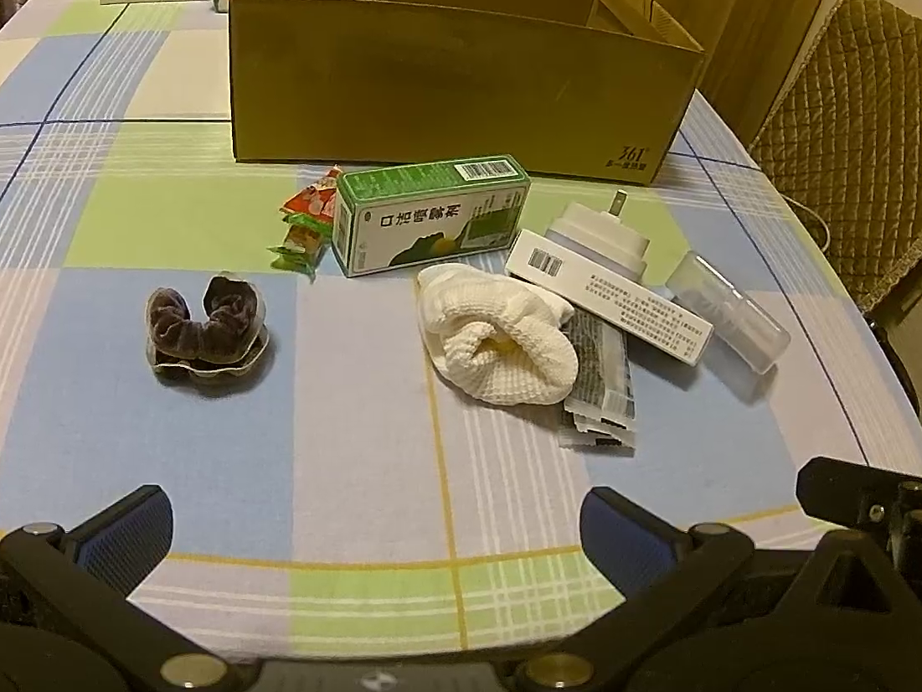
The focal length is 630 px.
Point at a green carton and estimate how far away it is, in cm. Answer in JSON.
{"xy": [432, 215], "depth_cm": 35.4}
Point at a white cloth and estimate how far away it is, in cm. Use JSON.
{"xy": [494, 332], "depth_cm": 29.5}
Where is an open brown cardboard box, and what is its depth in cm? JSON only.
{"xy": [461, 84], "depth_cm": 39.1}
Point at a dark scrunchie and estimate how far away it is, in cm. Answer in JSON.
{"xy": [210, 332], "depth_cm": 28.8}
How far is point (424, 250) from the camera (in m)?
0.374
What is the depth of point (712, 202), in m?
0.480
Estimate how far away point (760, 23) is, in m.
0.858
